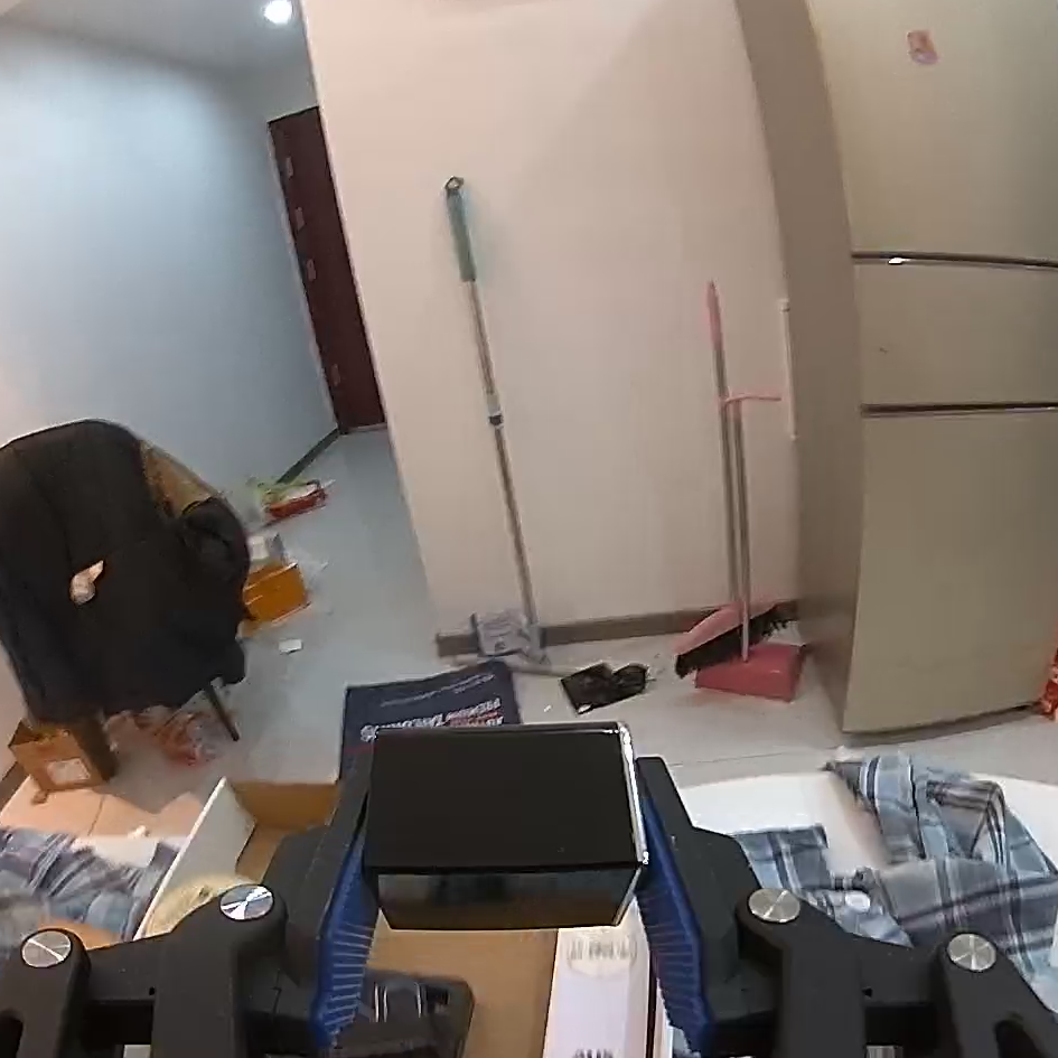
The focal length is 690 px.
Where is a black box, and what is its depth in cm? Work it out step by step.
Pixel: (488, 826)
Endpoints: (366, 832), (640, 824)
Size in pixels = √((640 − 366)² + (832 − 824)²) = 274 px
Physical size ≈ 4.1 cm
Depth = focal length × physical size / size in pixels = 690 × 4.1 / 274 = 10.3 cm
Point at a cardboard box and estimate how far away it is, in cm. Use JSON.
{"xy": [71, 756], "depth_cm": 152.8}
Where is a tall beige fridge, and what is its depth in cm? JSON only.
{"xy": [898, 78], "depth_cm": 68.0}
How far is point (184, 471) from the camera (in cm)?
133.7
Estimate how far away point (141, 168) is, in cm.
228.1
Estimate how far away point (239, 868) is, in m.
0.346
